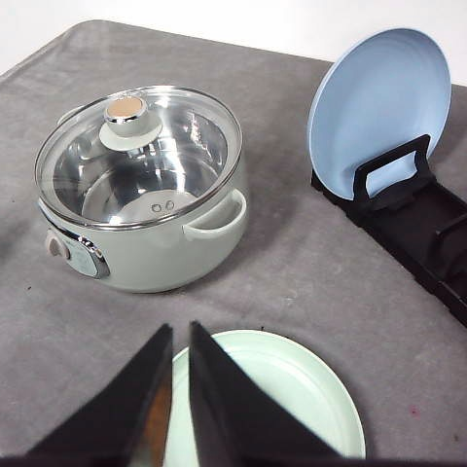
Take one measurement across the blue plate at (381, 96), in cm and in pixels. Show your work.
Actual span: about 19.2 cm
Opposite edges: (308, 147), (448, 68)
Apparent span = sqrt((448 - 308)^2 + (147 - 68)^2) = 161 px
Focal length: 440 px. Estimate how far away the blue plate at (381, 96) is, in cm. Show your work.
Depth = focal length * actual span / apparent span = 440 * 19.2 / 161 = 52.5 cm
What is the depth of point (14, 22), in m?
1.264
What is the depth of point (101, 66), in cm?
91.4
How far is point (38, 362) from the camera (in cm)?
50.1
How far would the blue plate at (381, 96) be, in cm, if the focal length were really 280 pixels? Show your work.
Depth = focal length * actual span / apparent span = 280 * 19.2 / 161 = 33.4 cm
